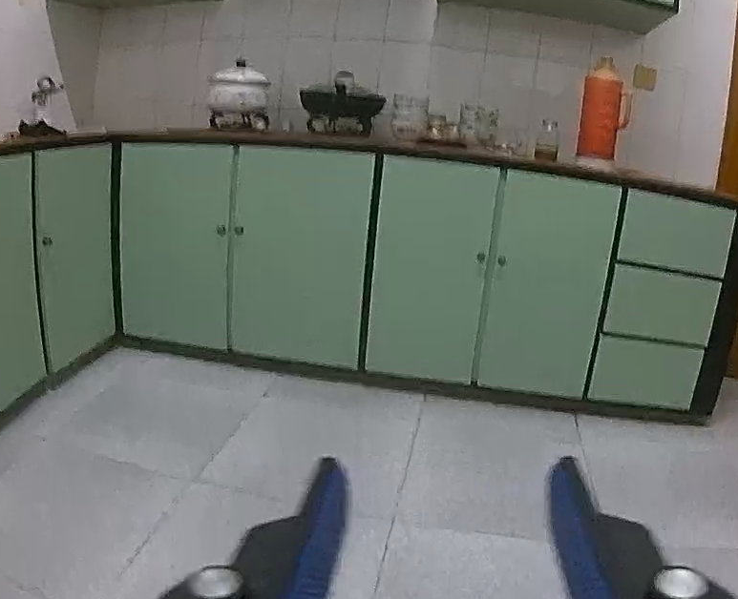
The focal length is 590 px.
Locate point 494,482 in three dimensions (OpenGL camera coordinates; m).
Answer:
(0.316, -0.470, -1.434)

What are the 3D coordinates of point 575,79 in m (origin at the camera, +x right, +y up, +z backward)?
(0.767, 0.859, -2.048)

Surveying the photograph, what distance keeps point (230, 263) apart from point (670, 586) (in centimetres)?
193.6

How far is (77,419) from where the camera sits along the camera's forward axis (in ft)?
5.12

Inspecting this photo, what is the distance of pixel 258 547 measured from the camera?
9.1cm

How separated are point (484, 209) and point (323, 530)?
167.6 cm

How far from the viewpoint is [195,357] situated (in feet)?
6.76

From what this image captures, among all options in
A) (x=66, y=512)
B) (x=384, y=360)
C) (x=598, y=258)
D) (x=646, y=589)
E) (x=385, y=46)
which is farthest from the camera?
(x=385, y=46)

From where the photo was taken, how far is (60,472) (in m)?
1.30

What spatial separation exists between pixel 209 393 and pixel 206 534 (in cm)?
69.3

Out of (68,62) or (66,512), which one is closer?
(66,512)

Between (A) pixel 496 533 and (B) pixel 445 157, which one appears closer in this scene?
(A) pixel 496 533

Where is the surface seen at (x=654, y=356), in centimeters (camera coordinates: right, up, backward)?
(90.9, -17.6, -171.6)

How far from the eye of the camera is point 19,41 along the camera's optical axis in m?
1.85

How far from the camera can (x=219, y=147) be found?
182.6cm

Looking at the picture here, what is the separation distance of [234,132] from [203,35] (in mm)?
748

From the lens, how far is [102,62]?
94.01 inches

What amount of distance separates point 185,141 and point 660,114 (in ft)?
5.74

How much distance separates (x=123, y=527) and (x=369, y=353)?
1.00 metres

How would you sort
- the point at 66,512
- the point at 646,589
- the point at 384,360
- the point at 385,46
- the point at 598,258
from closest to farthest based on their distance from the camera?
the point at 646,589 < the point at 66,512 < the point at 598,258 < the point at 384,360 < the point at 385,46

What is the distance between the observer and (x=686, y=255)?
63.30 inches

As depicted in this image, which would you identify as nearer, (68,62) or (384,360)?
(384,360)

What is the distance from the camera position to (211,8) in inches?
88.21
